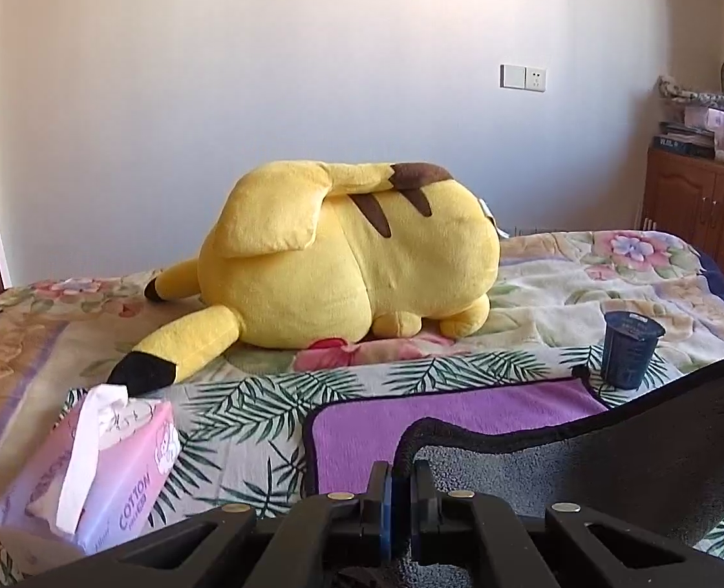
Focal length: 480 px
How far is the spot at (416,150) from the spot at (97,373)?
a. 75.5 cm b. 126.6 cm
b.
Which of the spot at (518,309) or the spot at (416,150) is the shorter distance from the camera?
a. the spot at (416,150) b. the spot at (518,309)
b.
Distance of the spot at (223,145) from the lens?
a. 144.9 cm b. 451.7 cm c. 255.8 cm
a.
